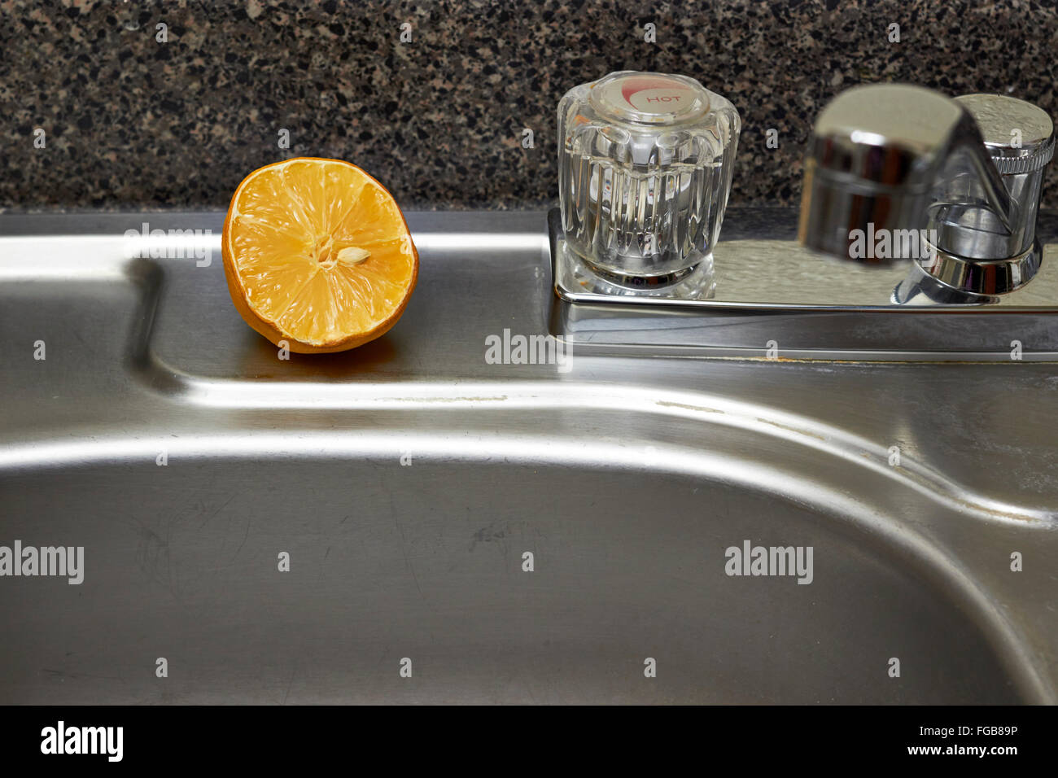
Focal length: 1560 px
Looking at the halved lemon, how wide is it? 6.4 cm
If I'm looking through this camera, how far away is the halved lemon? 47.9 cm
